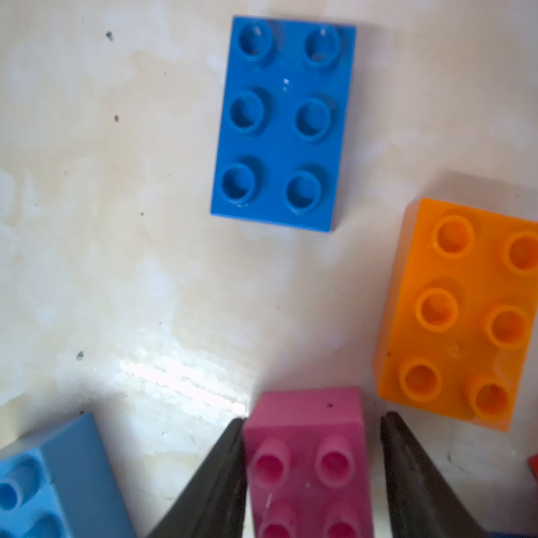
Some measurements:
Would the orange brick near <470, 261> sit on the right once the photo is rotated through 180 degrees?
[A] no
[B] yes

A

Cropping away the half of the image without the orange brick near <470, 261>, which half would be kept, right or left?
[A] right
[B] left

A

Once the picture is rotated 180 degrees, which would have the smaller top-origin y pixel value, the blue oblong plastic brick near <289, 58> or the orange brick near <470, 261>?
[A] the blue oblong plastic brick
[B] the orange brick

B

